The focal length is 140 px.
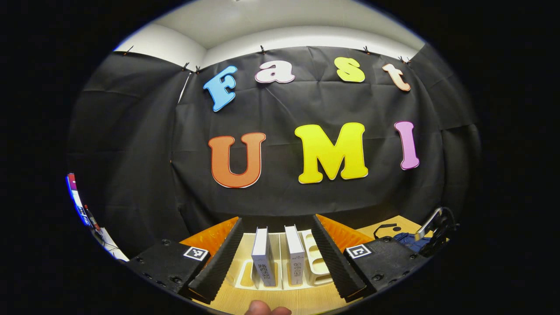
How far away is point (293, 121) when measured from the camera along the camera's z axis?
0.907 feet

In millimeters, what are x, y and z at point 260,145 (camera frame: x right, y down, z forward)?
(-40, -32, 282)

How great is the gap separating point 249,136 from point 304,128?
0.380 feet

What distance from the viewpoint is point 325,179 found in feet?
0.897

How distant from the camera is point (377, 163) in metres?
0.261

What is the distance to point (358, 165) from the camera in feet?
0.876

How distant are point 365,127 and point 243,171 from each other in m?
0.296

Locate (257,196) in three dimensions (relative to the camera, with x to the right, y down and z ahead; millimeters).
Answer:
(-47, 91, 285)

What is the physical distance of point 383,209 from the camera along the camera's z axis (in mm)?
256

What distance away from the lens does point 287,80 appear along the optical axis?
0.277 meters

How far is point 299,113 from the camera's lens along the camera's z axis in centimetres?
27.5

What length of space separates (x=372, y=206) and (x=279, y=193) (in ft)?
0.756

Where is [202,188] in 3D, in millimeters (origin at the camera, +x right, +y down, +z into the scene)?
(-191, 82, 296)

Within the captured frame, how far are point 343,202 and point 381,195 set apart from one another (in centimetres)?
10.7

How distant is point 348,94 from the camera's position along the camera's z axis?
0.266 meters

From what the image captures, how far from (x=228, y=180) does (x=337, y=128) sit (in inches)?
10.68

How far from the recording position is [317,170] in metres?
0.275

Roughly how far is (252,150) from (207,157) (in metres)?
0.114
